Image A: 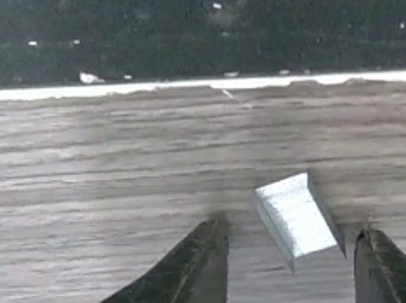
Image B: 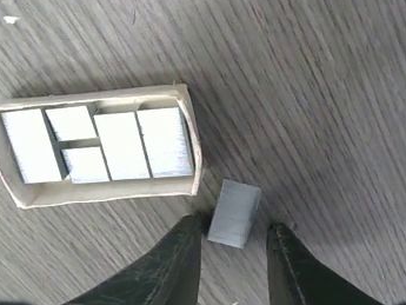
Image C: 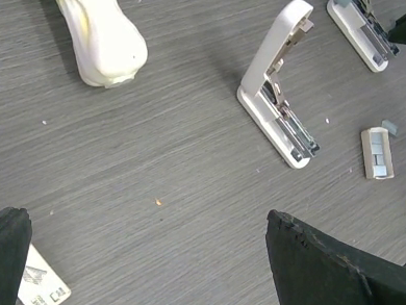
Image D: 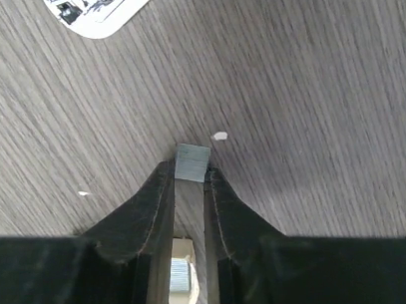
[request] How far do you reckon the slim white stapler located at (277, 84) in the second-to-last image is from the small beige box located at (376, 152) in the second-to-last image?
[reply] 17.1 cm
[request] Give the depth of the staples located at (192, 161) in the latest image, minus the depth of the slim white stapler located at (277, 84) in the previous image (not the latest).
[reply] -22.5 cm
